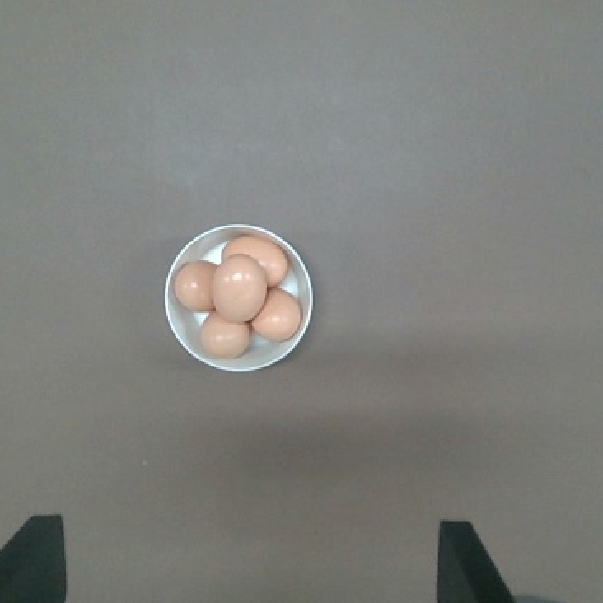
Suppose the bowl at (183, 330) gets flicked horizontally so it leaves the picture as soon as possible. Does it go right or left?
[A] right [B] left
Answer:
B
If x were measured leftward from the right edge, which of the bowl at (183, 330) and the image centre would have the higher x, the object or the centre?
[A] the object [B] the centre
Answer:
A
